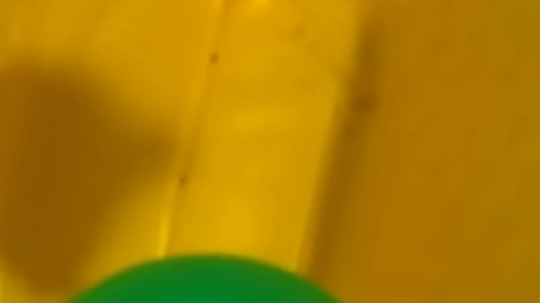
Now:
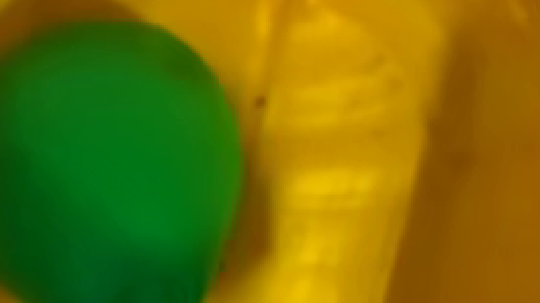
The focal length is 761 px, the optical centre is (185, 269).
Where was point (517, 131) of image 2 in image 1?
[406, 78]
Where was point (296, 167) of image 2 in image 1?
[241, 108]
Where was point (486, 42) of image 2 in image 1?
[383, 15]
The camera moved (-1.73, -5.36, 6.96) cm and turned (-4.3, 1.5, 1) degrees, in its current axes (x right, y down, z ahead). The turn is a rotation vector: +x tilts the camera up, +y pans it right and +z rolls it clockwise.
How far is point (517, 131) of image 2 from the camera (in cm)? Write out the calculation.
In image 1: (406, 78)
Lens distortion: too large to triangulate
Depth ≈ 18.9 cm
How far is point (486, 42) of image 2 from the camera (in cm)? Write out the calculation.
In image 1: (383, 15)
Lens distortion: too large to triangulate
Depth ≈ 19.0 cm
